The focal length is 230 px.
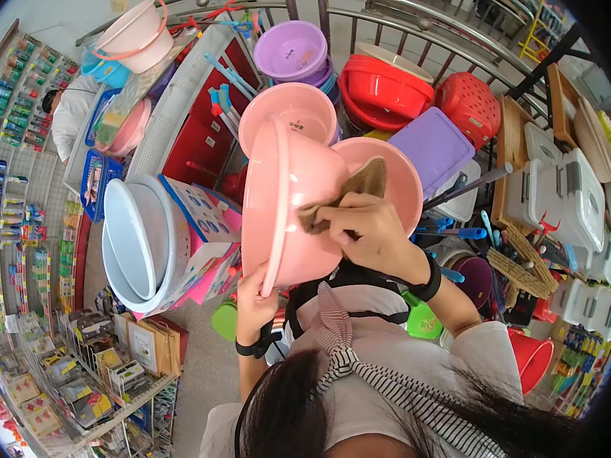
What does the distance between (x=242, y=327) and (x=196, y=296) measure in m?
0.72

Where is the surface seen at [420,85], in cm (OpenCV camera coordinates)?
(44.0, -52.3, 66.8)

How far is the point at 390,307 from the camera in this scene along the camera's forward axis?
0.45m

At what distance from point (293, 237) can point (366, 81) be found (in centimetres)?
75.9

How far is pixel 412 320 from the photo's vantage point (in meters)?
1.10

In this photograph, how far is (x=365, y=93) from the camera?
2.505 ft

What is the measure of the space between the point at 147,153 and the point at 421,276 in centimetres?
99.8

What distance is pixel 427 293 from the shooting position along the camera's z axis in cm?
26.4

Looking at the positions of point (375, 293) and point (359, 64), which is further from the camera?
point (359, 64)

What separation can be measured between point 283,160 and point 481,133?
985 millimetres

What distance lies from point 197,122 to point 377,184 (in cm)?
98.3

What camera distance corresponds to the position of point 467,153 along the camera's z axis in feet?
2.37

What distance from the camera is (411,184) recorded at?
25.56 inches

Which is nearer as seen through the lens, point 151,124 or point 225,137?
point 151,124

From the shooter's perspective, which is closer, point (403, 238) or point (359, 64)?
point (403, 238)

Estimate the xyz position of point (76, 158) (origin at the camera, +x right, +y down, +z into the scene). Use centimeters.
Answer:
(-129.1, -40.4, 80.1)

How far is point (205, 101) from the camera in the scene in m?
0.95

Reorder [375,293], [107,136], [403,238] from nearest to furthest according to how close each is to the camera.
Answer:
[403,238] → [375,293] → [107,136]

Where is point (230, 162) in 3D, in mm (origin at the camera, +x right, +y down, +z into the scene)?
(-484, -435, 1425)

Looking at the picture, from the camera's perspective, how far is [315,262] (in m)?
0.34

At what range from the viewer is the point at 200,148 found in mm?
1092

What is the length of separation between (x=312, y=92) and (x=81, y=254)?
8.152 ft

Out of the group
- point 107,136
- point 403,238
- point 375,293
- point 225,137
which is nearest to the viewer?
point 403,238
